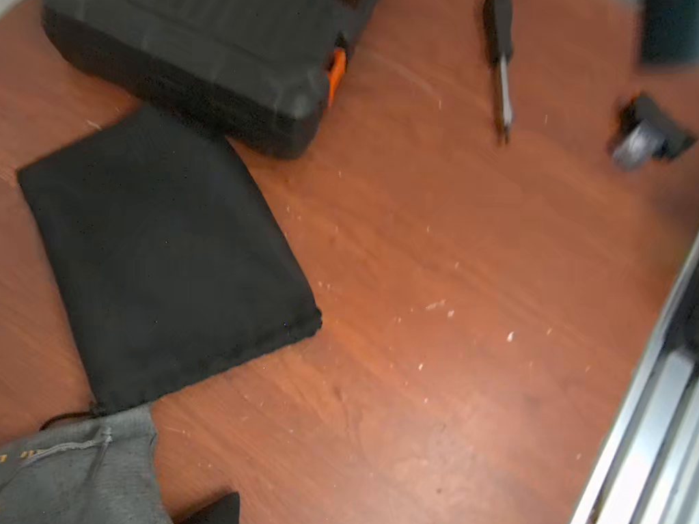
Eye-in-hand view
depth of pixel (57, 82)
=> 425 mm
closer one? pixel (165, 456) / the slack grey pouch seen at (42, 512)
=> the slack grey pouch seen at (42, 512)
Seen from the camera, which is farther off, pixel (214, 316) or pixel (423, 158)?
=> pixel (423, 158)
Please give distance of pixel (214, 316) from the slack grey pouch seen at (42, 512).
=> 183 mm
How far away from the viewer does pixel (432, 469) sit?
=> 385 mm
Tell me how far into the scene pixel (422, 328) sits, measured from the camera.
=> 425 mm
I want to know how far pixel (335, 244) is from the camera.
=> 432 mm
